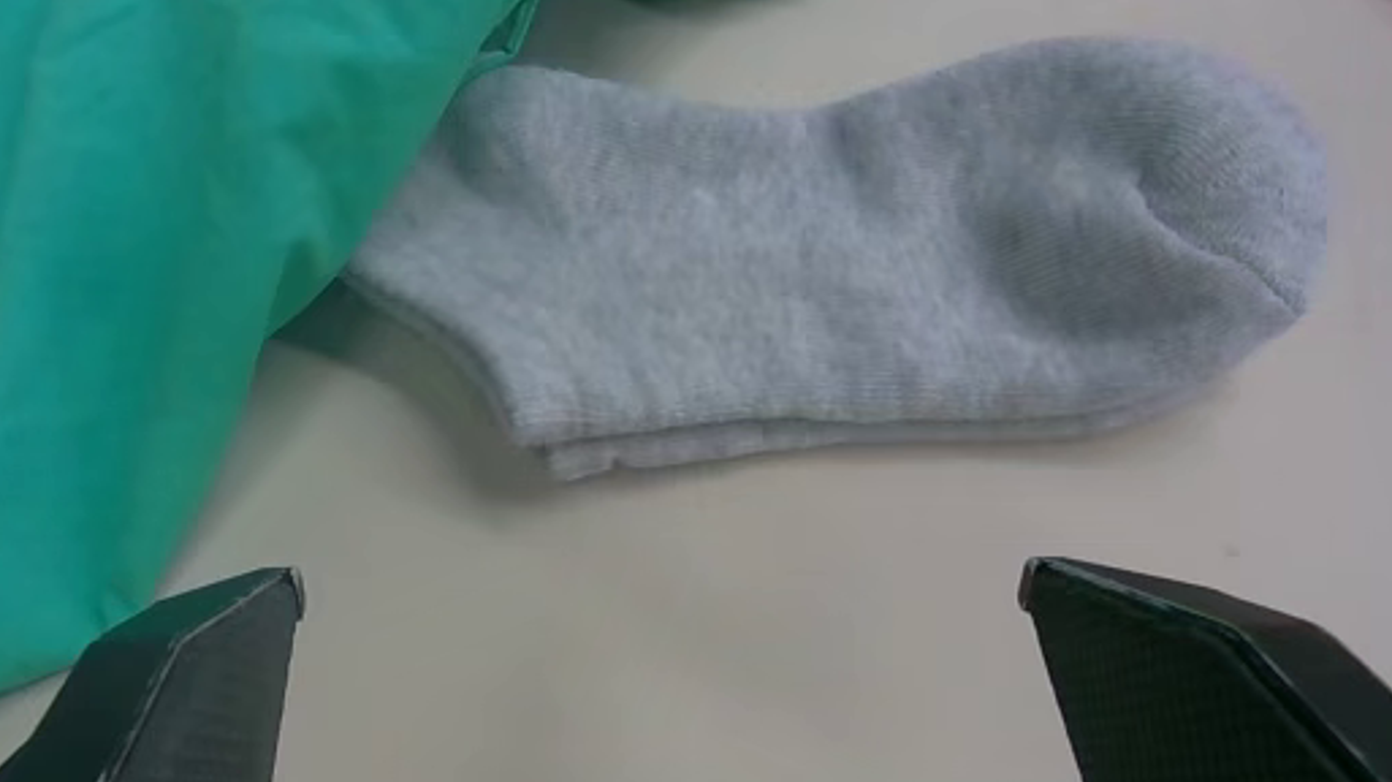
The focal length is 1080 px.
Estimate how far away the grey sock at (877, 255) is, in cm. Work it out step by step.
True span ≈ 17.0 cm
Opposite edges: (351, 282), (1321, 233)
Span in pixels = √((1321 − 351)² + (282 − 233)²) = 971 px
Depth = focal length × true span ÷ span in pixels = 1080 × 17.0 ÷ 971 = 18.9 cm
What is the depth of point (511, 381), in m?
0.18
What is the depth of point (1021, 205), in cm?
19.8
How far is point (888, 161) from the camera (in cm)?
21.0
